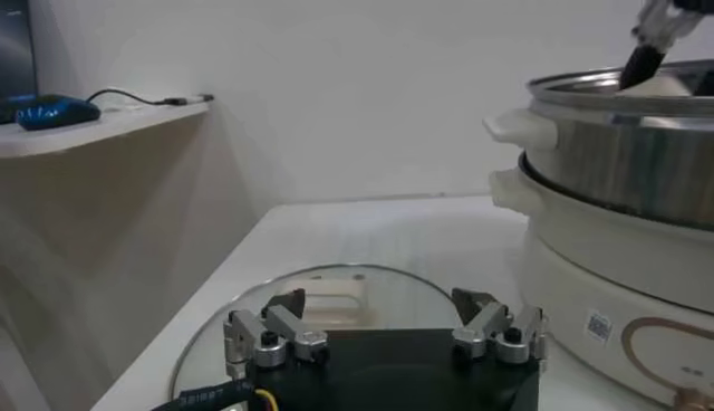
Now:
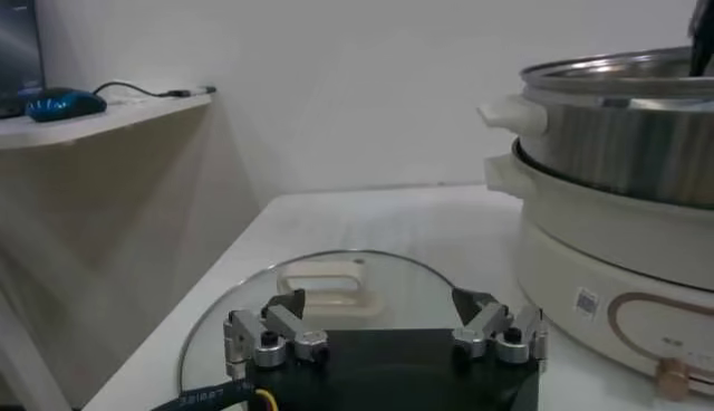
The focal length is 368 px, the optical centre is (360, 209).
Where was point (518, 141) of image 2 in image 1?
[524, 155]
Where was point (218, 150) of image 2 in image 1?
[214, 158]
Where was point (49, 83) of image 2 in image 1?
[42, 90]
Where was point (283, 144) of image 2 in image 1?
[282, 153]
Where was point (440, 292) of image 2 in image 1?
[442, 308]
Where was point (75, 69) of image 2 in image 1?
[69, 76]
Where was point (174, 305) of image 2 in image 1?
[168, 316]
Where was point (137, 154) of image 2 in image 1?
[132, 162]
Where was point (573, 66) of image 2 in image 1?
[582, 79]
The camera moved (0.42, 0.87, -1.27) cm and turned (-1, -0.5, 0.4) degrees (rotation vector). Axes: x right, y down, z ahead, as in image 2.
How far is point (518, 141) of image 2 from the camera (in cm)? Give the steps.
Same point in image 1: (524, 155)
Lens distortion: small
Without the rotation = (524, 155) rotated by (1, 0.5, -0.4) degrees = (528, 147)
Shift in x = 528 − 518 = 10 px
Pixels from centre = 528 − 360 = 168 px
Depth = (focal length × move right − pixels from centre × move ahead) / shift = (368 × 0.42 − 168 × (-1.27)) / 10 = (154.56 − (-213.36)) / 10 = 367.92 / 10 = 36.8 cm
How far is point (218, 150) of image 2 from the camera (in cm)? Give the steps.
Same point in image 1: (214, 158)
Lens distortion: small
Without the rotation = (214, 158) rotated by (1, 0.5, -0.4) degrees = (217, 153)
Shift in y = 153 − 150 = 3 px, too small to triangulate
Depth by eye ≈ 72.8 cm
